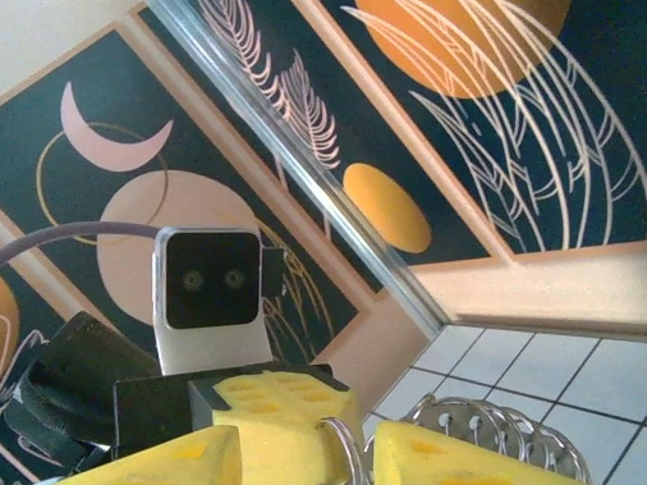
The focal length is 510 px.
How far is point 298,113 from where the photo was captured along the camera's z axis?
2.593 feet

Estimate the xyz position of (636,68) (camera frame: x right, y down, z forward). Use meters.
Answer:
(0.234, -0.130, 0.394)

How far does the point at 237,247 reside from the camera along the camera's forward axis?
0.213 metres

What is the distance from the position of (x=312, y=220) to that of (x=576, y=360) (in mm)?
454

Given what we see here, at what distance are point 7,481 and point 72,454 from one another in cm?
55.5

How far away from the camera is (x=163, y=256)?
19.8 centimetres

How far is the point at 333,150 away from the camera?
2.620 ft

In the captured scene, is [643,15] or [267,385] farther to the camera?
[643,15]

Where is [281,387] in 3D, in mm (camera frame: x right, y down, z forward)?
(-15, 52, 178)

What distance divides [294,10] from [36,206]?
1.493 feet

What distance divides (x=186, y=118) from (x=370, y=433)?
22.53 inches

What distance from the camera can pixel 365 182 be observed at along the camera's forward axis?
2.604ft

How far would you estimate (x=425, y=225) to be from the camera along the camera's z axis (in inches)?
29.83

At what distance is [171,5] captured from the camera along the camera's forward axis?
0.798 meters

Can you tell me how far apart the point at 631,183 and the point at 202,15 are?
2.106ft

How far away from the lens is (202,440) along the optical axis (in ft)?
0.261

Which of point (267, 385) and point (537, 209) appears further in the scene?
point (537, 209)

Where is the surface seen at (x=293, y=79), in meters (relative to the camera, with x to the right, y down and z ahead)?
(-0.044, -0.234, 0.736)

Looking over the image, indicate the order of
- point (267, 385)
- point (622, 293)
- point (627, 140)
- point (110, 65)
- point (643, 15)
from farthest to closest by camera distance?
point (110, 65)
point (622, 293)
point (627, 140)
point (643, 15)
point (267, 385)

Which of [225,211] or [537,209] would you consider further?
[225,211]

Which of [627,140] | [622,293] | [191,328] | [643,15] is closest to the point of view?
[191,328]

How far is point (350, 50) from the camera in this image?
0.606 m

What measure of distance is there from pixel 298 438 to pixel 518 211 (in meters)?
0.516
